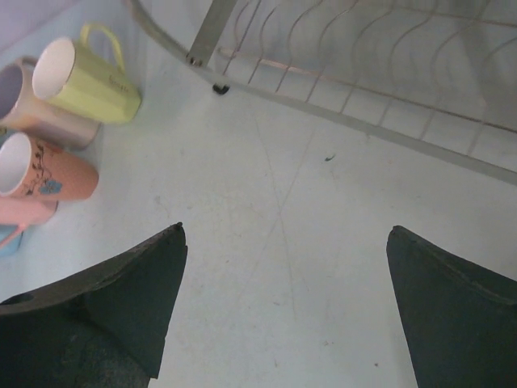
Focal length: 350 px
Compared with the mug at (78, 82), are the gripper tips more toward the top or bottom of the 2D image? The gripper tips are nearer the bottom of the 2D image than the mug at (78, 82).
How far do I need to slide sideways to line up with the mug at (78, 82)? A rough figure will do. Should be 25 centimetres to the left.
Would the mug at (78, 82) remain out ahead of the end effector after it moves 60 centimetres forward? No.
